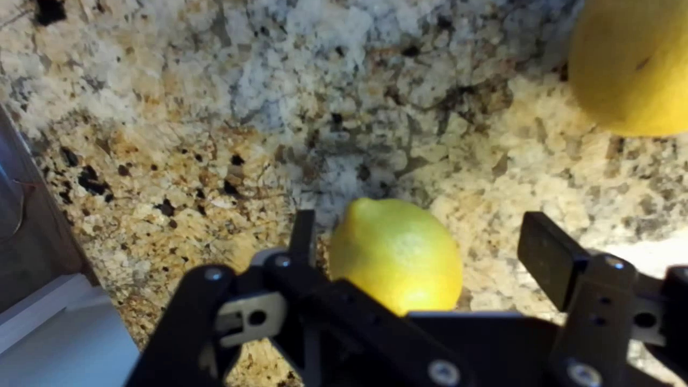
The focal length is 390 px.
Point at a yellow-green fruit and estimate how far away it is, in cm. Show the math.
Pixel: (393, 246)
Endpoints: (340, 223), (460, 289)
Size in the image = sqrt((460 - 340)^2 + (289 - 223)^2) = 137 px
Actual size ≈ 5.8 cm
Distance from the camera = focal length * actual size / size in the image = 390 * 5.8 / 137 = 16.5 cm
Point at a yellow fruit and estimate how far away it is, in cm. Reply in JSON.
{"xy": [629, 43], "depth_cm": 11.7}
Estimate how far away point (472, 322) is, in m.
0.094
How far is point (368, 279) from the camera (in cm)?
15.3
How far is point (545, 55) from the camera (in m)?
0.166
